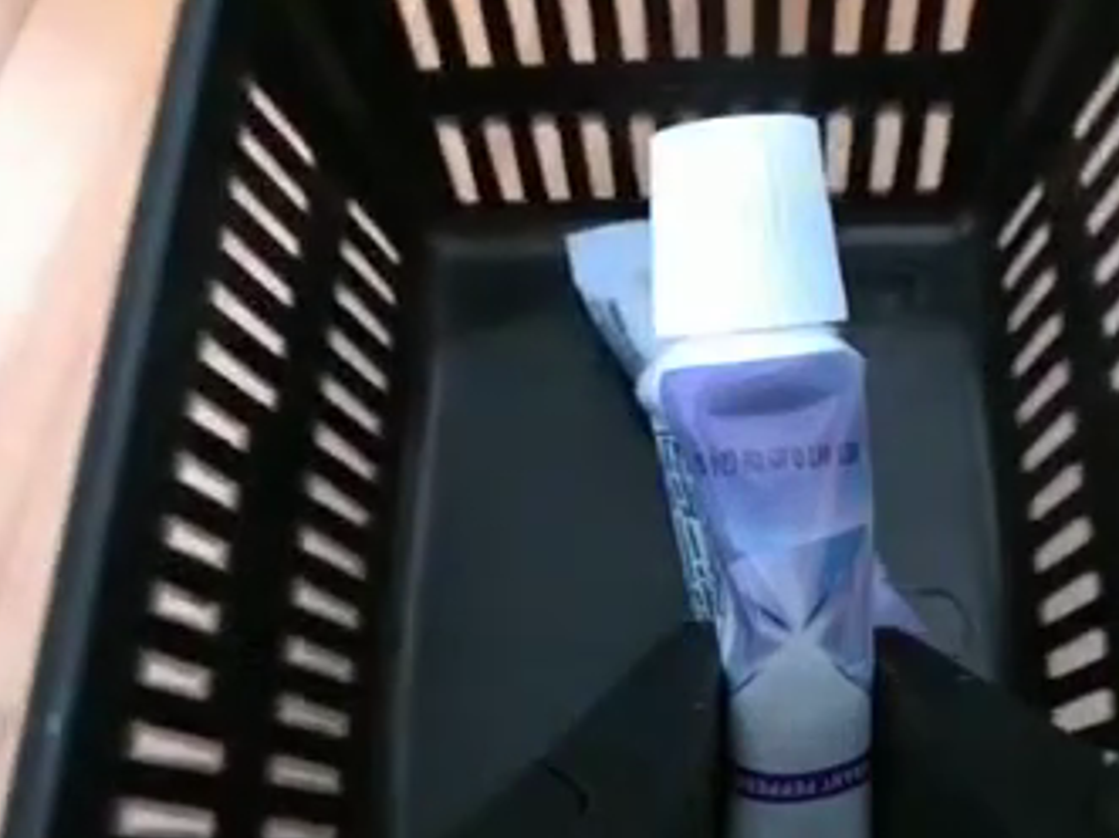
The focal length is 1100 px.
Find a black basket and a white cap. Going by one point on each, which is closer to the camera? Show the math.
Black basket: pixel (370, 579), depth ≈ 14.5 cm
White cap: pixel (745, 258), depth ≈ 9.1 cm
Comparison: 9.1 < 14.5
Closer: white cap
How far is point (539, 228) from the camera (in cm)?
16.8
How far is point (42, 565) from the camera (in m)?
0.157
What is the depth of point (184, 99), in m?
0.117
